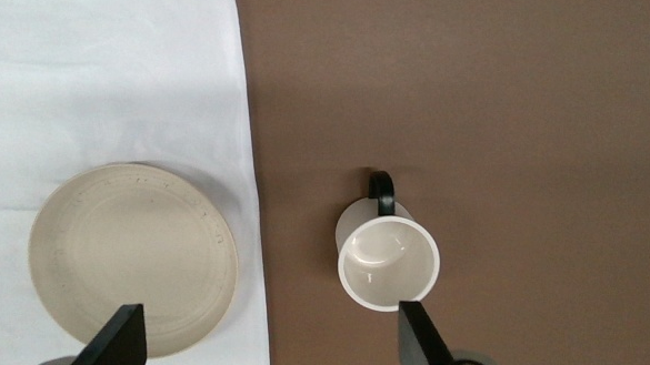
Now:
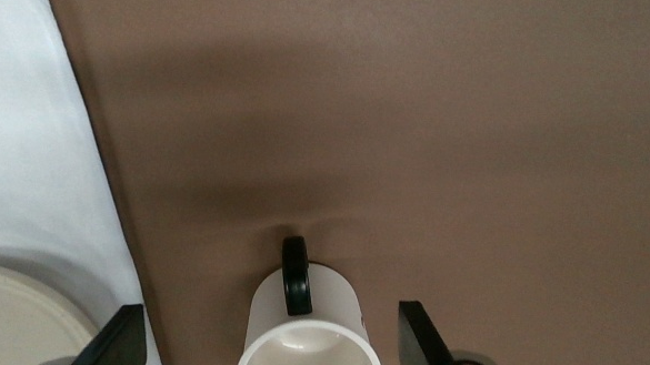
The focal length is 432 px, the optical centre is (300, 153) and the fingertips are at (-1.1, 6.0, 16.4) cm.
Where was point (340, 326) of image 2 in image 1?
[413, 222]
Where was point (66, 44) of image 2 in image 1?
[239, 23]
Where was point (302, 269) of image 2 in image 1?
[389, 188]
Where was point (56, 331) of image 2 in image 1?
[194, 229]
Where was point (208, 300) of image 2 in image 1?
[304, 220]
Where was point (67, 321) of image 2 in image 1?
[203, 222]
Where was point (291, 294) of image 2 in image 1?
[382, 202]
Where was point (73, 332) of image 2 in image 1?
[206, 232]
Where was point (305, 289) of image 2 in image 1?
[391, 201]
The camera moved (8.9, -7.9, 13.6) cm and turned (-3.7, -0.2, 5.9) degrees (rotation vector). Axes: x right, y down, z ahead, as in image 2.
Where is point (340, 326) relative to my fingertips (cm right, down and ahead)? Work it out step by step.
In image 1: (413, 222)
Lens distortion: small
With the camera's turn undone = (413, 222) rotated by (3.7, 0.2, -5.9) degrees = (419, 182)
Shift in y = 182 - 326 = -144 px
Pixels from centre = 182 - 153 = 29 px
Depth = (focal length * move down - pixels from centre * move ahead) / shift = (432 * (-7.9) - 29 * 13.6) / (-144) = (-3412.8 - 394.4) / (-144) = -3807.2 / (-144) = 26.4 cm
Right of the camera = (x - centre x) * depth / focal length = (340 - 300) * 26.4 / 432 = 2.4 cm
Down from the camera = (y - centre y) * depth / focal length = (326 - 153) * 26.4 / 432 = 10.6 cm
Offset = (right, down, depth) - fingertips = (2.4, 10.6, 26.4) - (-1.1, 6.0, 16.4) = (3.5, 4.6, 10.0) cm
Would the fingertips close on that exact spot? no
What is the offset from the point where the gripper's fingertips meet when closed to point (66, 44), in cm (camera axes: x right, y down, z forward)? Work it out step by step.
In image 1: (239, 23)
Lens distortion: small
With the camera's turn undone = (239, 23) rotated by (3.7, 0.2, -5.9) degrees = (224, -1)
Shift in x = 224 - 66 = 158 px
Pixels from centre = 224 - 300 = -76 px
Depth = (focal length * move right - pixels from centre * move ahead) / shift = (432 * 8.9 - (-76) * 13.6) / 158 = (3844.8 - (-1033.6)) / 158 = 4878.4 / 158 = 30.9 cm
Right of the camera ≈ -17.0 cm
Down from the camera ≈ -7.9 cm
Offset = (right, down, depth) - fingertips = (-17.0, -7.9, 30.9) - (-1.1, 6.0, 16.4) = (-15.9, -13.9, 14.5) cm
Would the fingertips close on that exact spot? no
